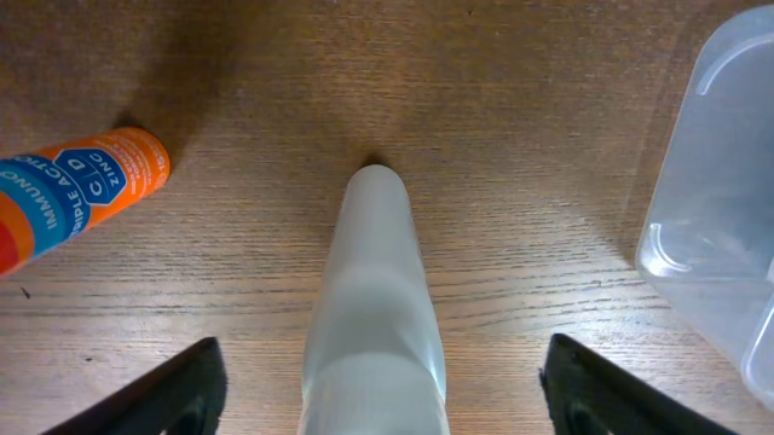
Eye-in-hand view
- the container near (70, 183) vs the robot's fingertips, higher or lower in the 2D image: higher
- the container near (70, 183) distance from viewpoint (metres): 0.113
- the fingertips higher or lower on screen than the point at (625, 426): higher
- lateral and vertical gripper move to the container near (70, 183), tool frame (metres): left 0.092 and up 0.032
